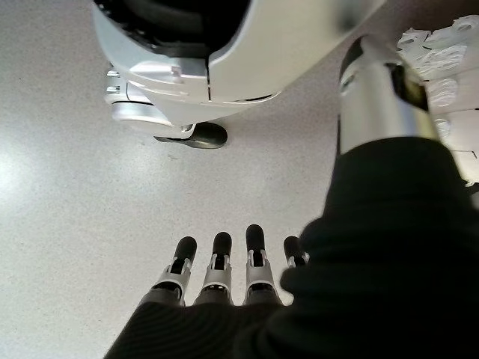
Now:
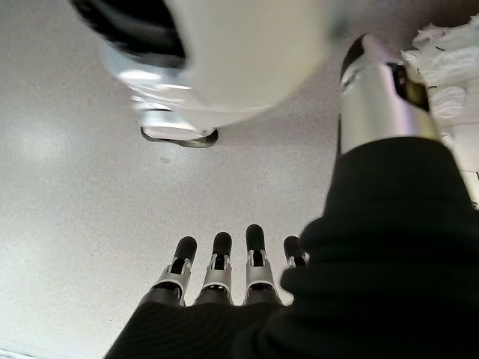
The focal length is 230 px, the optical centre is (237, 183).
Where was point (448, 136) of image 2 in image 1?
[445, 122]
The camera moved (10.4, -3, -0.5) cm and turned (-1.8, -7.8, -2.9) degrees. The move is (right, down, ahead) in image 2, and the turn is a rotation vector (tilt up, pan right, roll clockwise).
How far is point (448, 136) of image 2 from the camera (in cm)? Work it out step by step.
Same point in image 1: (445, 122)
Lens distortion: small
Without the rotation = (445, 122) rotated by (1.8, 7.8, 2.9) degrees = (517, 117)
Shift in x = 517 - 448 = 69 px
Pixels from centre = 517 - 237 = 280 px
Depth = (focal length * move right - pixels from centre * move ahead) / shift = (230 * 10.4 - 280 * (-0.5)) / 69 = (2392 - (-140)) / 69 = 2532 / 69 = 36.7 cm
